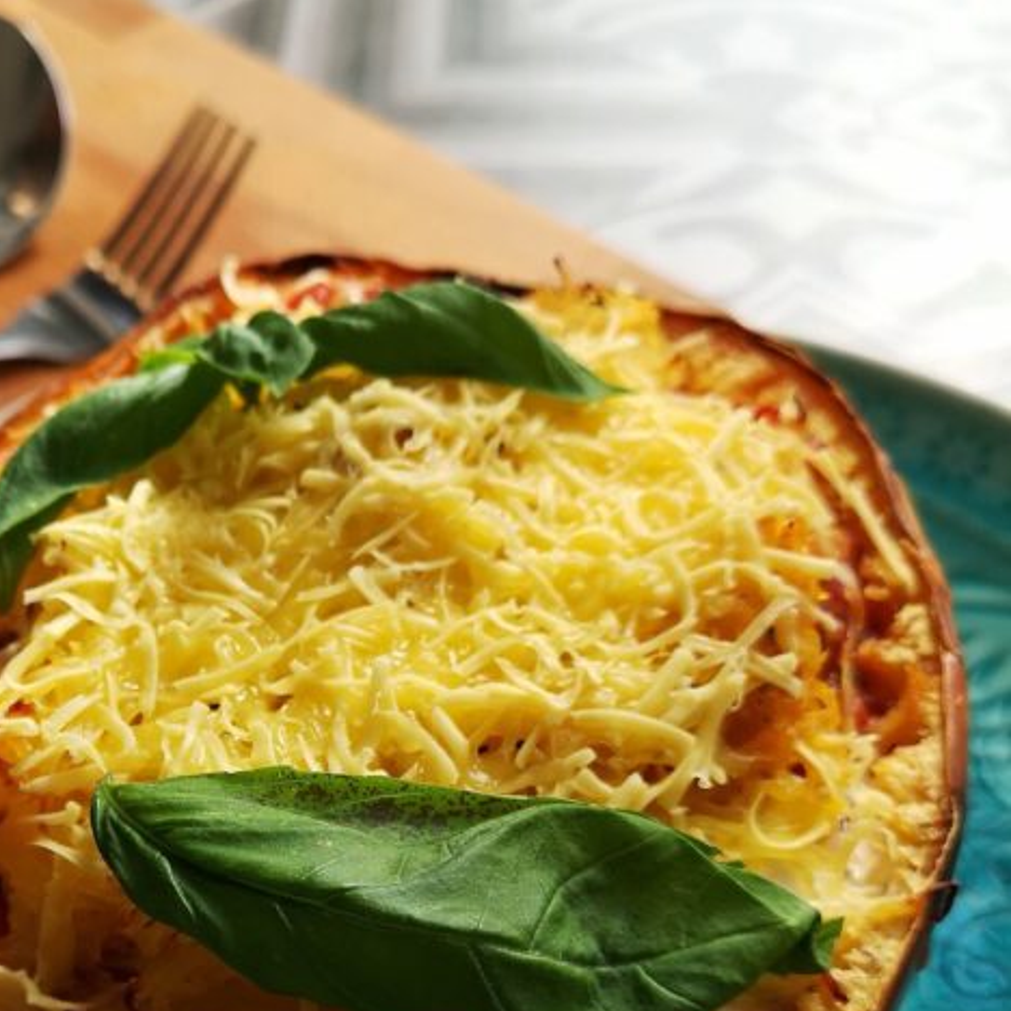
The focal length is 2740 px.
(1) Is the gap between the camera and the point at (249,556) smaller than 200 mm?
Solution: no
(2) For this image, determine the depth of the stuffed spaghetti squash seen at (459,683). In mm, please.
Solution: 324 mm
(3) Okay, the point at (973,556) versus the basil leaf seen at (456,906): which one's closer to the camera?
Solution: the basil leaf seen at (456,906)
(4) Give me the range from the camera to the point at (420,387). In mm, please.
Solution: 365 mm
